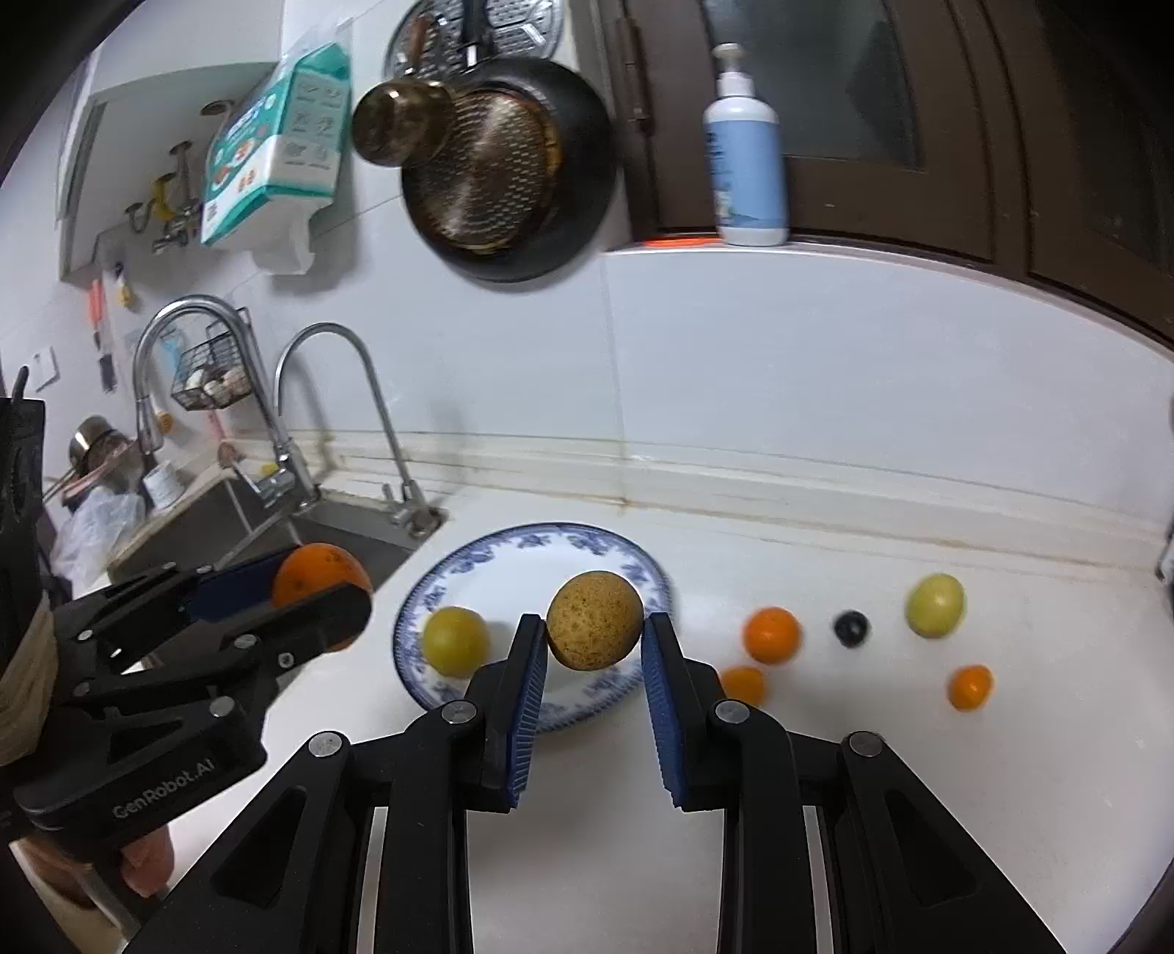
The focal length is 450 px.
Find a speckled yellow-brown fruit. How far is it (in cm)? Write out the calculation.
Position in the image: (595, 621)
Opposite edges: (570, 669), (618, 573)
Size in the image = sqrt((618 - 570)^2 + (669 - 573)^2) = 107 px
Real size: about 2.8 cm
Depth = focal length * real size / size in the image = 450 * 2.8 / 107 = 11.8 cm
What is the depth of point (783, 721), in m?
0.241
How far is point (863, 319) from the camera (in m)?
0.288
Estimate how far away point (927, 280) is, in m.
0.245
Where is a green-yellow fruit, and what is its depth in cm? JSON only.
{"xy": [934, 604], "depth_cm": 24.9}
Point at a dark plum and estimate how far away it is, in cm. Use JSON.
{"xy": [852, 628], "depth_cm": 26.7}
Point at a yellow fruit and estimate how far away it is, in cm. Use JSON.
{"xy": [454, 641], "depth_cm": 28.2}
